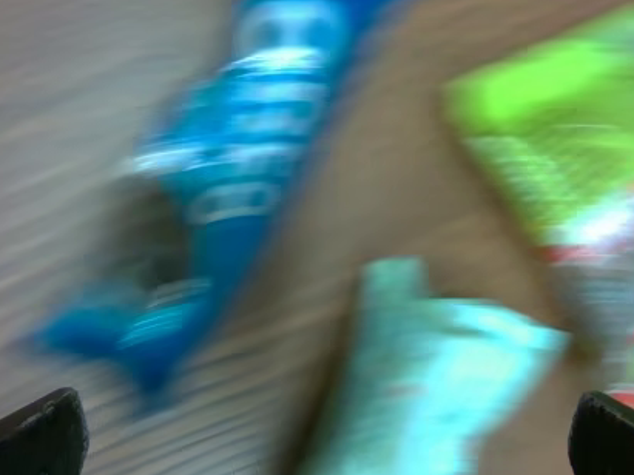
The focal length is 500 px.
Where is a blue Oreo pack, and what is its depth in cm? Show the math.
Location: (229, 151)
Edge pixels: (164, 124), (290, 193)
Apparent size = sqrt((290 - 164)^2 + (193 - 124)^2) = 144 px
Physical size: about 5.5 cm
Distance = focal length * physical size / apparent size = 500 * 5.5 / 144 = 19.1 cm
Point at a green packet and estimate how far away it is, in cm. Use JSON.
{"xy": [627, 156], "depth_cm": 26.1}
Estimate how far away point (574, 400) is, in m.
0.271
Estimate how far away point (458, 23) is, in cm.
23.6
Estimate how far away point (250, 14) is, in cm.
18.6
